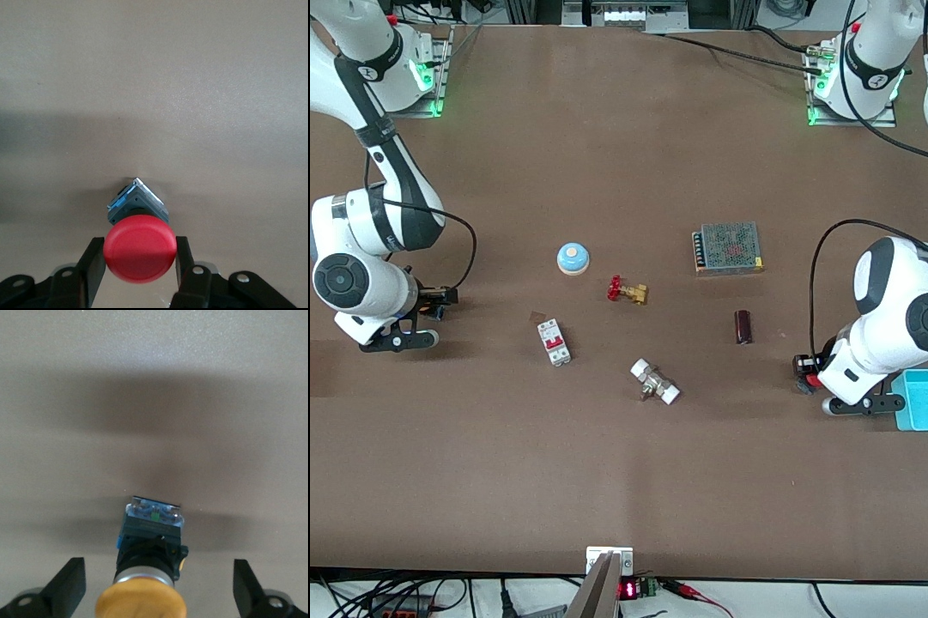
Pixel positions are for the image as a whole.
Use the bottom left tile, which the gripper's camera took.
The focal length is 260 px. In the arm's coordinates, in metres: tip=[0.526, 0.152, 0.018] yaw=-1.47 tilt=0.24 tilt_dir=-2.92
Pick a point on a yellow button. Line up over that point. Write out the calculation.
Yellow button: pixel (142, 608)
Spot straight below the gripper: (162, 543)
Error right in the picture ~ -0.005 m
Error up in the picture ~ 0.027 m (as if seen from straight overhead; perspective puts the point's pixel below the landing spot)
Picture right, in the arm's axes = (cos(yaw), sin(yaw)) = (cos(-1.47), sin(-1.47)) = (0.101, -0.995)
Picture up, in the arm's axes = (-sin(yaw), cos(yaw)) = (0.995, 0.101)
Move = error right * picture right + error up * picture up = -0.005 * (0.101, -0.995) + 0.027 * (0.995, 0.101) = (0.026, 0.008) m
Target = tip + move = (0.526, 0.152) + (0.026, 0.008) = (0.552, 0.160) m
Length of the move = sqrt(0.026**2 + 0.008**2) = 0.027 m
Lined up already (within 0.02 m)? 0.027 >= 0.02, so no
